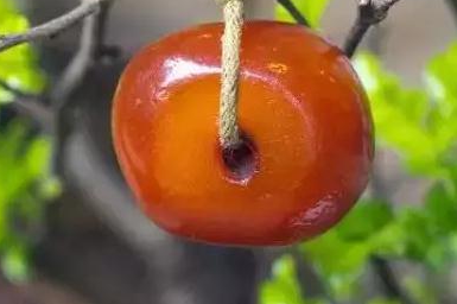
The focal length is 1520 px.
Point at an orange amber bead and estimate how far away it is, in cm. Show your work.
Location: (274, 128)
Edges: (113, 126), (372, 145)
Apparent size = sqrt((372 - 113)^2 + (145 - 126)^2) = 260 px
Physical size ≈ 2.8 cm
Distance = focal length * physical size / apparent size = 1520 * 2.8 / 260 = 16.4 cm
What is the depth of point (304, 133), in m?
0.16
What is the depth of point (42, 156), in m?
0.24
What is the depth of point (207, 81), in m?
0.16
